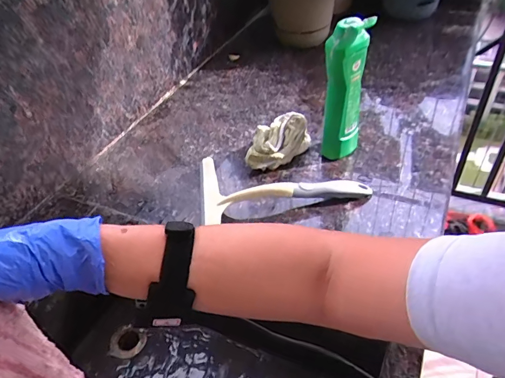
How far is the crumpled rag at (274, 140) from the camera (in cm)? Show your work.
Opposite edges: (245, 158), (307, 129)
Physical size ≈ 10.8 cm
Apparent size = √((307 − 245)² + (158 − 129)²) = 68 px
Focal length ≈ 400 px
Depth = focal length × physical size ÷ apparent size = 400 × 10.8 ÷ 68 = 63.5 cm
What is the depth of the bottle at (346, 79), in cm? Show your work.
Opposite edges: (353, 17), (330, 160)
Physical size ≈ 20.9 cm
Apparent size = √((353 − 330)² + (160 − 17)²) = 145 px
Depth = focal length × physical size ÷ apparent size = 400 × 20.9 ÷ 145 = 57.7 cm
